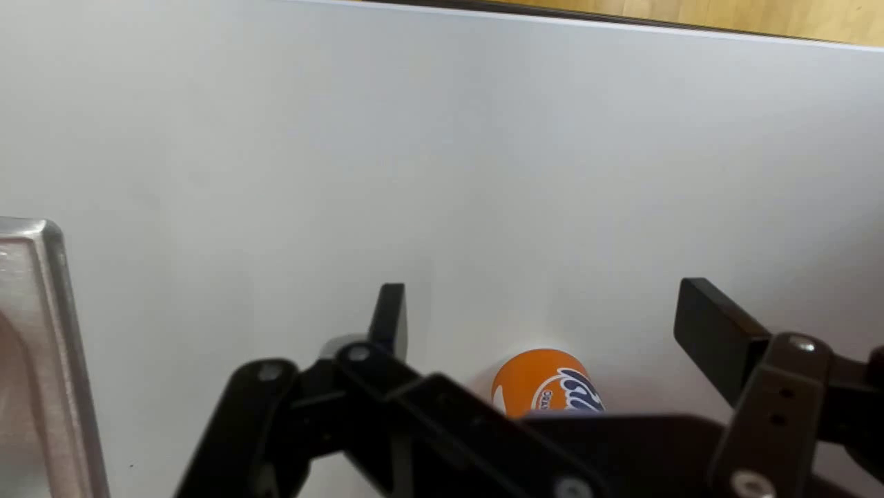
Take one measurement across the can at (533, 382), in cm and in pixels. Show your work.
Physical size ~ 5.4 cm
Opposite edges: (491, 386), (589, 378)
Apparent size = sqrt((589 - 491)**2 + (386 - 378)**2) = 98 px
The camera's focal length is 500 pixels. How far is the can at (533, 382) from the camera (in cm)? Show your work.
Depth = focal length * physical size / apparent size = 500 * 5.4 / 98 = 27.6 cm
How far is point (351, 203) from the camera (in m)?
0.26
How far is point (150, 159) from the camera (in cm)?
24.7
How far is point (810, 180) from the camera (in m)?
0.27
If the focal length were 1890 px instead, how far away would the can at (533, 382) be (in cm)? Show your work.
Depth = focal length * physical size / apparent size = 1890 * 5.4 / 98 = 104.1 cm
